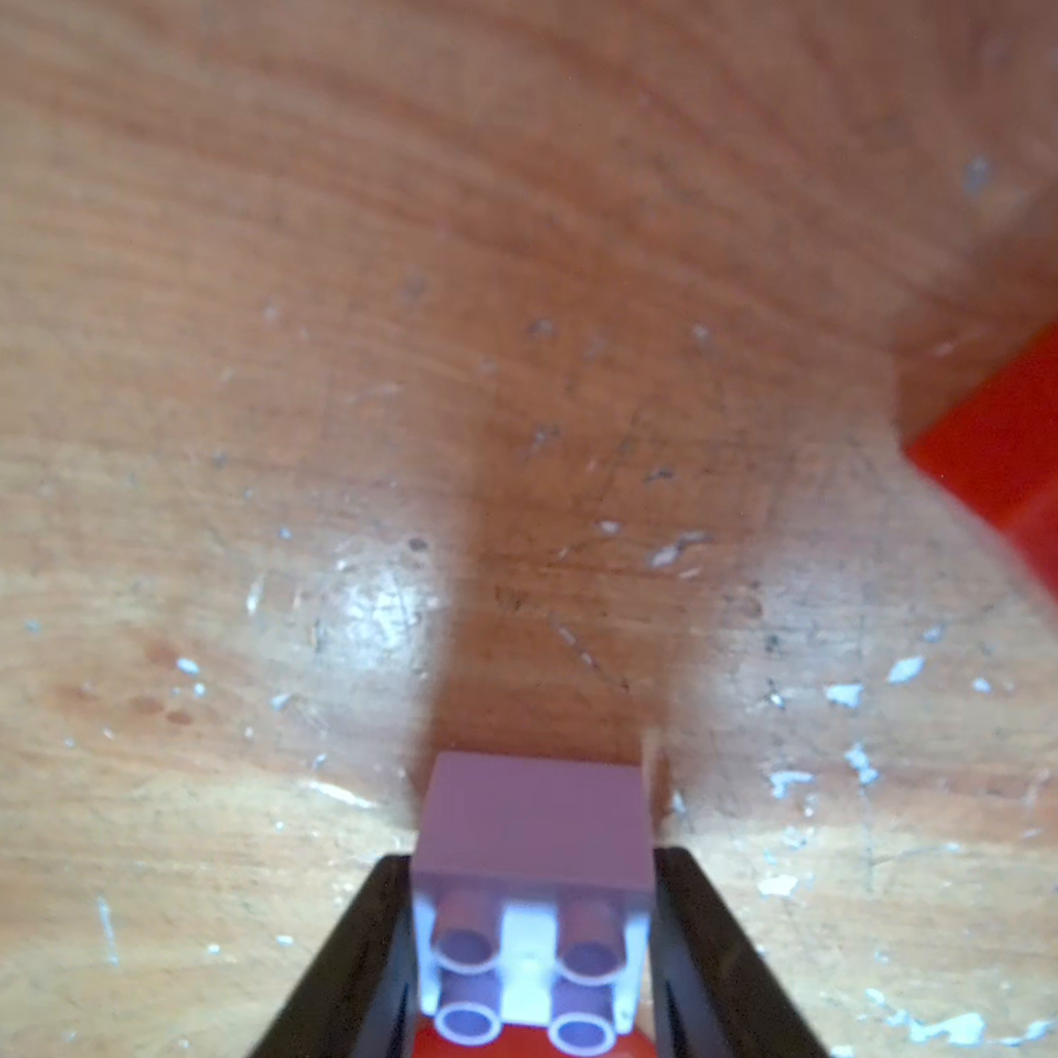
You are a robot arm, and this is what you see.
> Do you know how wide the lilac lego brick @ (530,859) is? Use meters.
0.032 meters
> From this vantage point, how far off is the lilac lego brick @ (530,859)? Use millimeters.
82 millimeters
